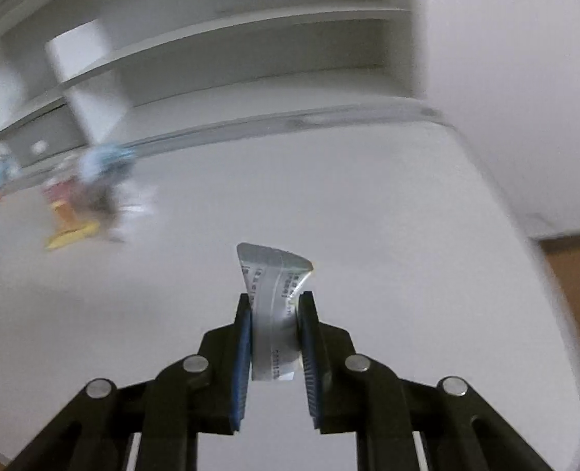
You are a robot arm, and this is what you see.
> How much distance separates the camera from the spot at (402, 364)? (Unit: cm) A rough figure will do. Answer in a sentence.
The spot at (402, 364) sits 16 cm from the camera.
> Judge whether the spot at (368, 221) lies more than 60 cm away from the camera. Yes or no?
no
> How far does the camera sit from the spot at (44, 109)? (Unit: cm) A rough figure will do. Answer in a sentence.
From the lens, the spot at (44, 109) is about 36 cm away.
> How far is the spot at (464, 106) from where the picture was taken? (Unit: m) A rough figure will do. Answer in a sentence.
In this image, the depth of the spot at (464, 106) is roughly 0.55 m.
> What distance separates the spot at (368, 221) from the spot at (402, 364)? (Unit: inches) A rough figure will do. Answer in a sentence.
The segment joining the spot at (368, 221) and the spot at (402, 364) has a length of 4 in.
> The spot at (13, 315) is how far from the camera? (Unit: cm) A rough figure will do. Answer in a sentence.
From the viewpoint of this photo, the spot at (13, 315) is 21 cm away.
